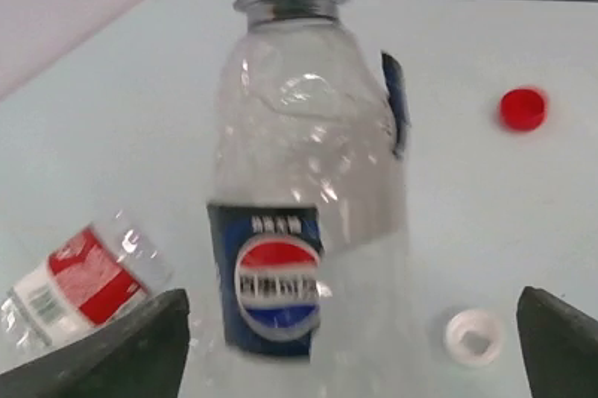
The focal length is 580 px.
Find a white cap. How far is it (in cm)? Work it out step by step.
Location: (473, 333)
Endpoints: (443, 337), (503, 337)
Size in the image = 503 − 443 = 60 px
Actual size ≈ 3.3 cm
Distance = focal length × actual size ÷ size in the image = 580 × 3.3 ÷ 60 = 31.9 cm
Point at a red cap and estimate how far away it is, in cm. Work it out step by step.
Location: (524, 106)
Endpoints: (500, 108), (546, 108)
Size in the image = 546 − 500 = 46 px
Actual size ≈ 3.0 cm
Distance = focal length × actual size ÷ size in the image = 580 × 3.0 ÷ 46 = 37.8 cm
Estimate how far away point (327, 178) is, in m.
0.149
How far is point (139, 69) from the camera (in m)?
0.555
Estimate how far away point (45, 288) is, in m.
0.365
